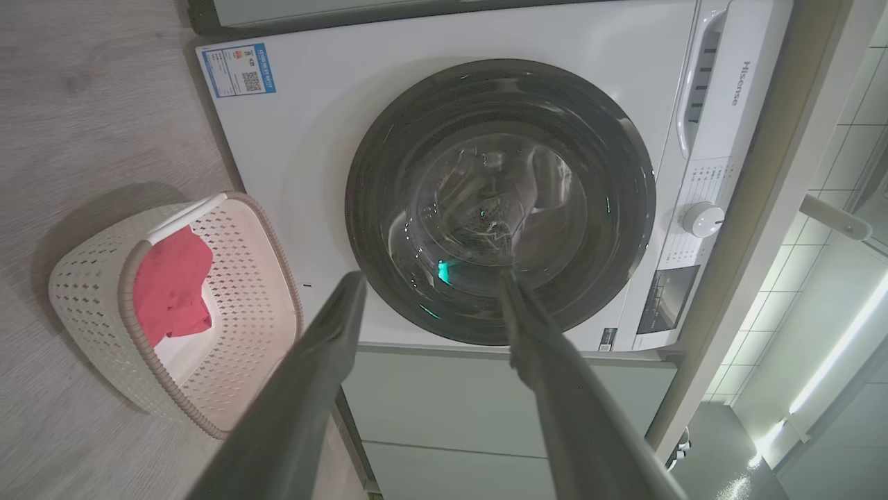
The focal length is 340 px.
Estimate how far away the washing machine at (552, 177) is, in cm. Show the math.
Physical span ≈ 79.9 cm
Endpoints: (246, 189), (740, 171)
Apparent span = √((740 − 246)² + (189 − 171)²) = 494 px
Depth = focal length × physical span / apparent span = 340 × 79.9 / 494 = 55.0 cm
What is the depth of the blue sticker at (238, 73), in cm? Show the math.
Physical span ≈ 6.7 cm
Endpoints: (235, 47), (242, 94)
Apparent span = √((242 − 235)² + (94 − 47)²) = 48 px
Depth = focal length × physical span / apparent span = 340 × 6.7 / 48 = 47.5 cm
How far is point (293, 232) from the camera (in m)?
0.65
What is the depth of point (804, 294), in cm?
123.1
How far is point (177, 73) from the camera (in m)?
0.51
